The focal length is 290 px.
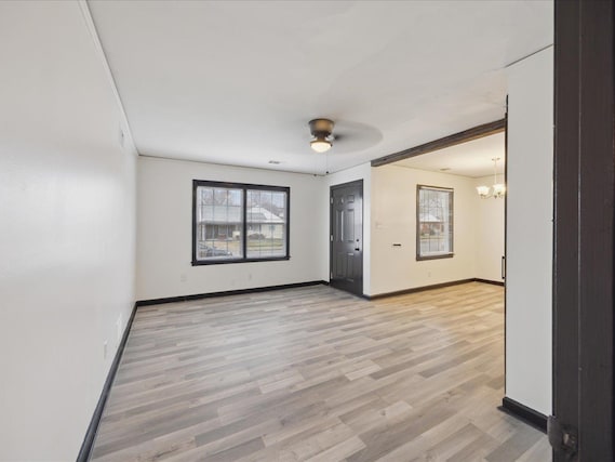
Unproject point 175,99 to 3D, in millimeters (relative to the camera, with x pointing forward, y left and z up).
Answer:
(2669, 1169, 1177)

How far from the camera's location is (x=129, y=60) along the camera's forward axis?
2067mm

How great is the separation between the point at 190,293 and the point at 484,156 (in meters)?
5.37

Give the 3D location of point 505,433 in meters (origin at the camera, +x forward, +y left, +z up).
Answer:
(1.82, -1.27, -1.29)

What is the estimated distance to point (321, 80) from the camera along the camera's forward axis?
2272mm

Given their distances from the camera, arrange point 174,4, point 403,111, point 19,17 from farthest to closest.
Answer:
point 403,111 → point 174,4 → point 19,17

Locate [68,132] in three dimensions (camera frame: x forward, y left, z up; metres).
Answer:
(1.41, 1.10, 0.46)

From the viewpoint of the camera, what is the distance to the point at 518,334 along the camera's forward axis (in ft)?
6.59

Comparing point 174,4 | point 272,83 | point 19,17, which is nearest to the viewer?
point 19,17

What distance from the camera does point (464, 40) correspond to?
1.77 meters

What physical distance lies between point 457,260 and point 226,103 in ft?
18.5

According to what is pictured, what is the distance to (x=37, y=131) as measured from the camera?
1.10m

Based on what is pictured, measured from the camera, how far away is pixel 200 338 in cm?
343

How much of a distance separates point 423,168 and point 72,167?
539 cm

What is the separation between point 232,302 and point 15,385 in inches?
160

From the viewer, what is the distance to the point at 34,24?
43.8 inches

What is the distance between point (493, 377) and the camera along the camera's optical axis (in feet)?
8.13

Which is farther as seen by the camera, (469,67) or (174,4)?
(469,67)

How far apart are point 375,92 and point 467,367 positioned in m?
2.59

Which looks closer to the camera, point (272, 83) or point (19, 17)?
point (19, 17)

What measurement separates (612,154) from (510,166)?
199cm

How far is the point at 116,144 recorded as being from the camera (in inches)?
105

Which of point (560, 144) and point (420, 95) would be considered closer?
point (560, 144)
